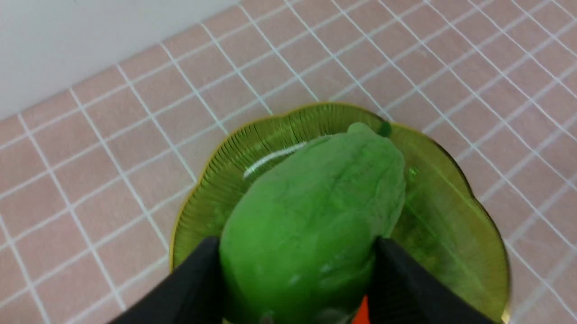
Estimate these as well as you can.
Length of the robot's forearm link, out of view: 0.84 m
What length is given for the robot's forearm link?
0.84 m
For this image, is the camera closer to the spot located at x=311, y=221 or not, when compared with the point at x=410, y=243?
Yep
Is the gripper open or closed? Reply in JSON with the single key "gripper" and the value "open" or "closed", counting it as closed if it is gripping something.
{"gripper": "closed"}
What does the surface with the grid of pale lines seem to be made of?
It seems to be made of fabric.
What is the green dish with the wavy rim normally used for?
It is normally used for holding or serving food.
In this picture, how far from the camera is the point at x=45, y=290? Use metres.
It's 0.292 meters away.
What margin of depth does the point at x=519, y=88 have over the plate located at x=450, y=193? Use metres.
0.127 meters.
